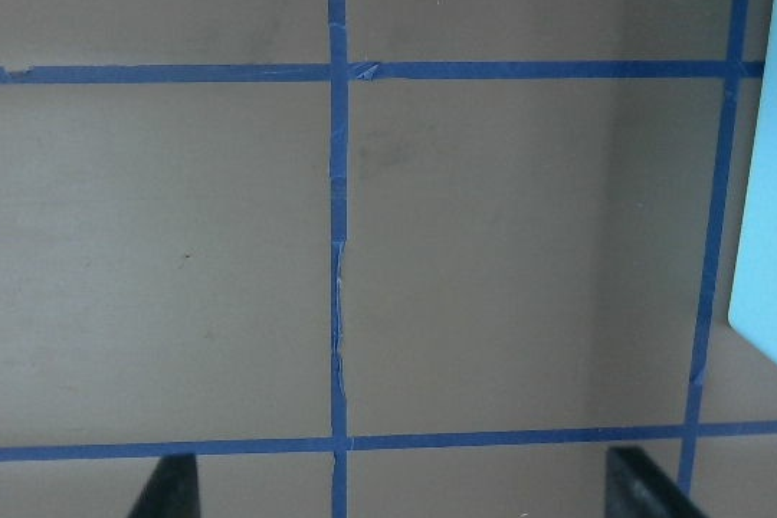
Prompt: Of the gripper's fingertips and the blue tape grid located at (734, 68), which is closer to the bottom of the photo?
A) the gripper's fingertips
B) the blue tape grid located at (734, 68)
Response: A)

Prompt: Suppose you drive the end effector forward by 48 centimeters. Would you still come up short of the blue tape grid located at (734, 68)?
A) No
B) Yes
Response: A)

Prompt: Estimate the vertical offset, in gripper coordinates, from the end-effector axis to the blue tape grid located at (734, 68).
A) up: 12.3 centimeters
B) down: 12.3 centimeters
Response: A)

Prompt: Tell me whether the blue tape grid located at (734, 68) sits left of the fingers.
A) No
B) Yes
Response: A)

